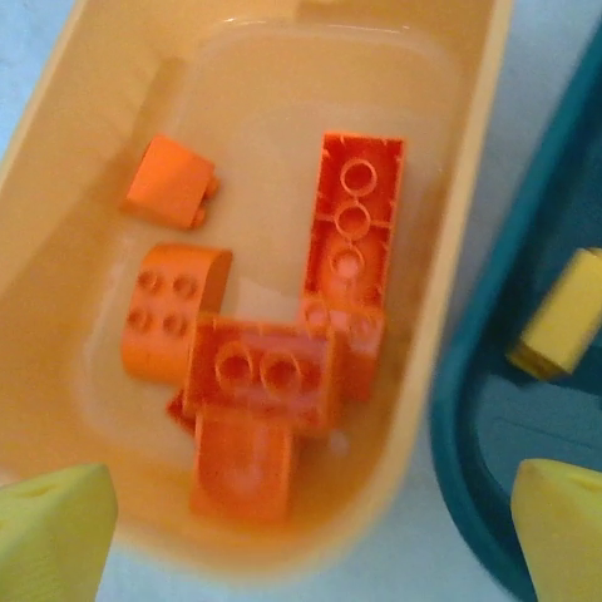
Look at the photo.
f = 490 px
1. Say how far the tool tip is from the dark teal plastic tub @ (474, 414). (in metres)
approx. 0.10 metres
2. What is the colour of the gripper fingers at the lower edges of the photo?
Yellow-green
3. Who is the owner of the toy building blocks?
The photo cannot tell.
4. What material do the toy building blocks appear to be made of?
Plastic
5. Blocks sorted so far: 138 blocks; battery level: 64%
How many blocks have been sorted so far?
So far, 138 blocks have been sorted.
